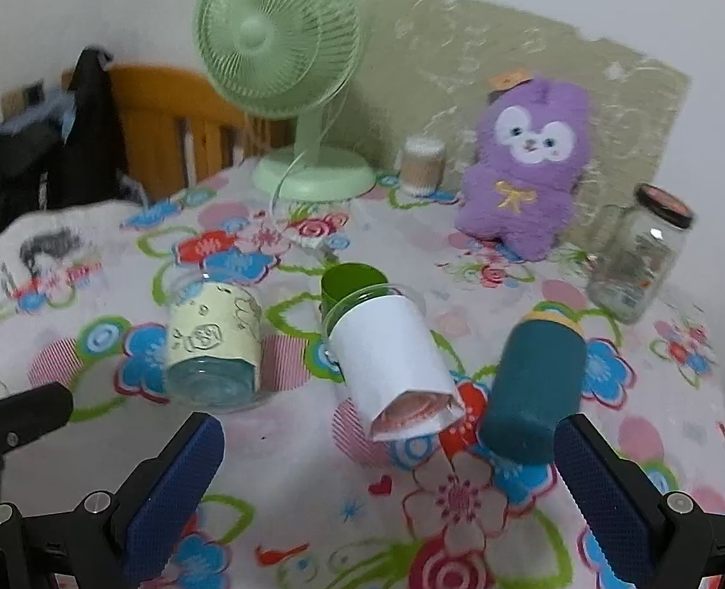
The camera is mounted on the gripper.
<question>At which pixel can you see the teal cup, and how far away, in inches?</question>
<answer>(536,387), 9.1 in</answer>
<question>When you look at this picture and think about how far things are from the camera, which would you say is nearer, pixel (298,352) or pixel (551,410)?</question>
<answer>pixel (551,410)</answer>
<question>Where in the image do you see a white-sleeved cup, and how far from the camera (in inches)?</question>
<answer>(391,361), 8.8 in</answer>
<question>How far is pixel (550,535) from pixel (612,171)? [inches]</question>
<answer>17.2 in</answer>
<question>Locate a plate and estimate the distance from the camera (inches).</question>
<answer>plate not found</answer>
